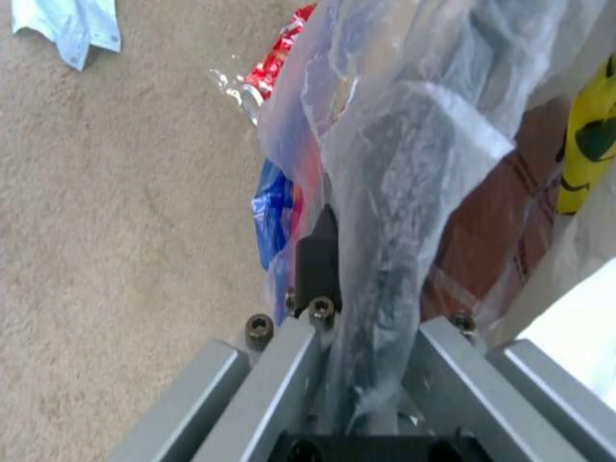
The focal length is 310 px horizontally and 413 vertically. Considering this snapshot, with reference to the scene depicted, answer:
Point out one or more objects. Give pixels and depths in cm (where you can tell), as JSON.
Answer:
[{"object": "red wrapper", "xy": [276, 61]}, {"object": "light-blue cloth", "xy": [70, 29], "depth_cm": 32.9}]

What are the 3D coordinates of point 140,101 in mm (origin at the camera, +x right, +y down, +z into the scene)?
(-199, -115, 371)

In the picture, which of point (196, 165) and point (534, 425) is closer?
point (534, 425)

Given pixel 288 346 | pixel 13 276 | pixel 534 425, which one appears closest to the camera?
pixel 534 425

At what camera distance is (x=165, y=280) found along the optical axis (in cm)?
37.9

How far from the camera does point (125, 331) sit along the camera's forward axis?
0.370 meters

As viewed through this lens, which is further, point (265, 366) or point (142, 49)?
point (142, 49)

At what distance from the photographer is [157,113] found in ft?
1.232

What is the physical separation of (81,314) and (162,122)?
19.3 cm

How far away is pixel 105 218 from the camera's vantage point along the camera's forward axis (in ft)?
1.195

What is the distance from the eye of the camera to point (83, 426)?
0.360 meters

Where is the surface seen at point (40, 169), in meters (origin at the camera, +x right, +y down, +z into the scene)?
(-0.302, -0.051, 0.349)

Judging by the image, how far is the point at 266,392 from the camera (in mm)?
71

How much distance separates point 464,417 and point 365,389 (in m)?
0.025

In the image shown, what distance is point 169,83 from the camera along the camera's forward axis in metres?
0.378

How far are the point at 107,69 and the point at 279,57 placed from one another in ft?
0.661

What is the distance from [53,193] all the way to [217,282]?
0.197 m

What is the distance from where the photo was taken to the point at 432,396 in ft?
0.275
